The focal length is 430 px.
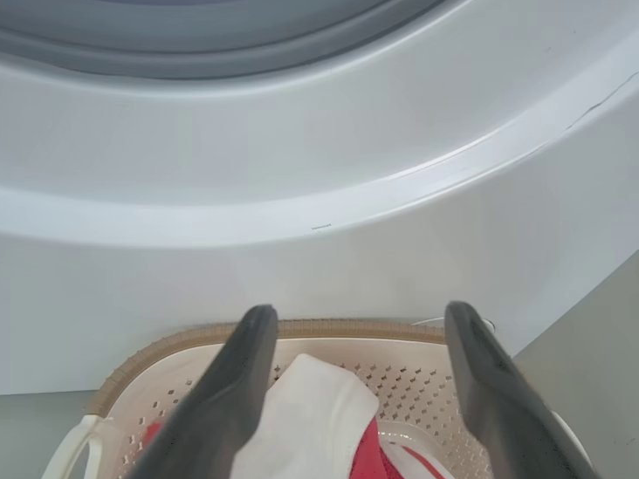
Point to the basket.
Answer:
(167, 349)

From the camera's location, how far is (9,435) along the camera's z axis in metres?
0.336

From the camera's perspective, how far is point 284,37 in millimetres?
186

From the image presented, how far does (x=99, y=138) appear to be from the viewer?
0.709ft

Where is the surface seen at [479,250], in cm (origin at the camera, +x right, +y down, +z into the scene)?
(10.3, 0.7, 26.4)

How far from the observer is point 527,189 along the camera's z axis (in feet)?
0.722

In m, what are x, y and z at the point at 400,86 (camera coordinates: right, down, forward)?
(0.037, -0.069, 0.196)

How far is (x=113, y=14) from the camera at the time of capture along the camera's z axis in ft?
0.602

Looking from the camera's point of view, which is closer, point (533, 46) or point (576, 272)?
point (533, 46)

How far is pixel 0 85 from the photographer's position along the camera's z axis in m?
0.196

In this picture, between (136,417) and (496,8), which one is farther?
(136,417)

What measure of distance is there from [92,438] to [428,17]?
0.846 feet

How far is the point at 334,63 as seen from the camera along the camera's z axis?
19.2 cm

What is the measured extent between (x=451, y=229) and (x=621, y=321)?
1.350 ft

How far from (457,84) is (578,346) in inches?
16.35

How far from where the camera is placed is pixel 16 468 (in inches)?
12.76

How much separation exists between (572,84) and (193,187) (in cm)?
19.0

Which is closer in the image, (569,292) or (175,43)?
(175,43)

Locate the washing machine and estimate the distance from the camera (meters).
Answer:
(237, 160), 0.227 meters
